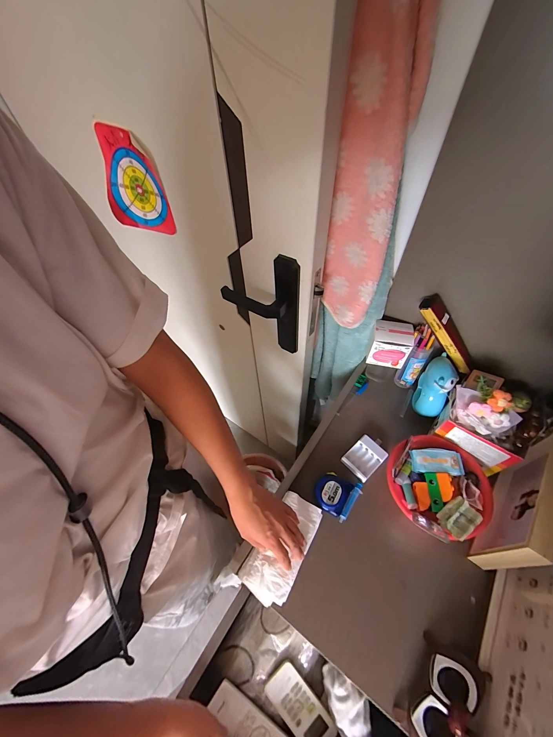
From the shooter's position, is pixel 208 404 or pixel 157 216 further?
pixel 157 216

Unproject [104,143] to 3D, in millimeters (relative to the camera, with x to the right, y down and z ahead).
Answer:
(-318, -415, 508)

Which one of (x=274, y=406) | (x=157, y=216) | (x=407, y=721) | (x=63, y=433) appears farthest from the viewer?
(x=274, y=406)

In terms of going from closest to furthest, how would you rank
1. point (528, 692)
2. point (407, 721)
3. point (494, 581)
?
point (528, 692), point (407, 721), point (494, 581)

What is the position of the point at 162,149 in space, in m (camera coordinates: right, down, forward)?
(-0.194, -0.373, 0.470)

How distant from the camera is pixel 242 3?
1.002 feet

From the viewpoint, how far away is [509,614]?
0.400 metres

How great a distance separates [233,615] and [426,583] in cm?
33.6

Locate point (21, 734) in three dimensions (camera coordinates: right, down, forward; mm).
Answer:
(-237, 340, 256)

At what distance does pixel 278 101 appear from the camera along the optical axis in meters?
0.337

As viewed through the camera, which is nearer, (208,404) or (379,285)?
(208,404)

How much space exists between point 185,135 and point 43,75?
1.093 feet

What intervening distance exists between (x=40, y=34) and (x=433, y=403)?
0.965 m

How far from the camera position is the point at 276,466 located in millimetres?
950

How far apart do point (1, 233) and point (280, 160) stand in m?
0.324

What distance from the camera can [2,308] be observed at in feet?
0.564

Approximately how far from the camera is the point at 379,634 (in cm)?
42.6

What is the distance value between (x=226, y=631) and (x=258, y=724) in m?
0.120

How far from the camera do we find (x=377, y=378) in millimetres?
687

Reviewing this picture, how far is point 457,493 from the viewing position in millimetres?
481

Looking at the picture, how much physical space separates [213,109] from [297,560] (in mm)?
673

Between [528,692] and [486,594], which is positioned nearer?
[528,692]

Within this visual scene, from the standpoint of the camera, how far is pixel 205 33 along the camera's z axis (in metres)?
0.308
